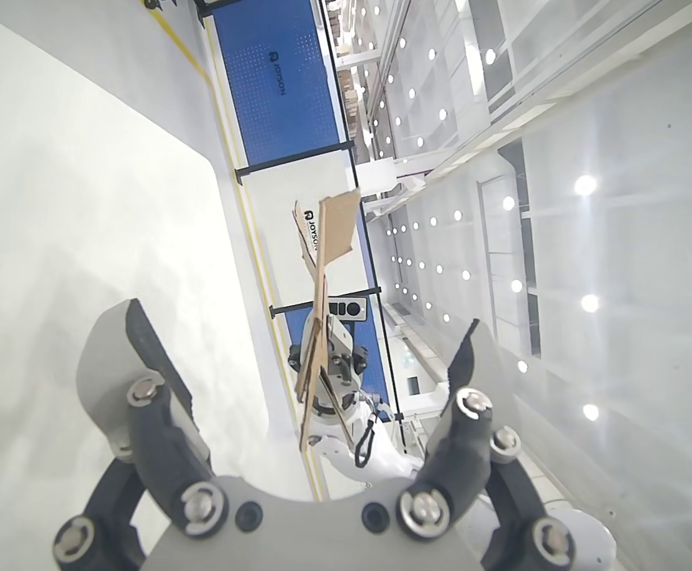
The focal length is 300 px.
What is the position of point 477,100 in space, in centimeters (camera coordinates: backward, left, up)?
(-466.7, -194.2, 272.9)

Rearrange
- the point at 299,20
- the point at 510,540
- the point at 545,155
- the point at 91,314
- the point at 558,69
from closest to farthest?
the point at 510,540 < the point at 91,314 < the point at 299,20 < the point at 558,69 < the point at 545,155

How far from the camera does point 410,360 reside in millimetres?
6521

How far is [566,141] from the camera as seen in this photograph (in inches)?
157.38

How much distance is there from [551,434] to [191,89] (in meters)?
6.380

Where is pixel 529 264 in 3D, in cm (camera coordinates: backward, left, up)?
(-483.5, -283.3, 32.2)

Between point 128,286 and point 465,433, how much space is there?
12.98 inches

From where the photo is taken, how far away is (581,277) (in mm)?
4048

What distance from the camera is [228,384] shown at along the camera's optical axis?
476 mm

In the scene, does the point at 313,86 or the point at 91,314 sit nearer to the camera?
the point at 91,314

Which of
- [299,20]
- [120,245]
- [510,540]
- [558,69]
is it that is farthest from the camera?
[558,69]

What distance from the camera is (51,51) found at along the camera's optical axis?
88.5 centimetres

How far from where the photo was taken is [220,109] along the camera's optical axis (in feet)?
9.144

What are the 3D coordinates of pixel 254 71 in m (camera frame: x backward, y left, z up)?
(-2.781, 0.847, 2.003)

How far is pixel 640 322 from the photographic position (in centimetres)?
343.8

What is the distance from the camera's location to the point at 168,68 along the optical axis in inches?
71.48

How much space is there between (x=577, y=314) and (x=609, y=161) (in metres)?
1.914

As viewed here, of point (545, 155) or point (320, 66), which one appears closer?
point (320, 66)

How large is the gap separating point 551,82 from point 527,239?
2.043 metres

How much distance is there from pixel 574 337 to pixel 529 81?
11.304 feet

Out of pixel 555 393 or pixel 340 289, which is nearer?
pixel 340 289

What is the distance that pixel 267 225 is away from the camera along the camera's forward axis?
2.987 m

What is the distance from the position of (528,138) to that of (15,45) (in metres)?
5.470
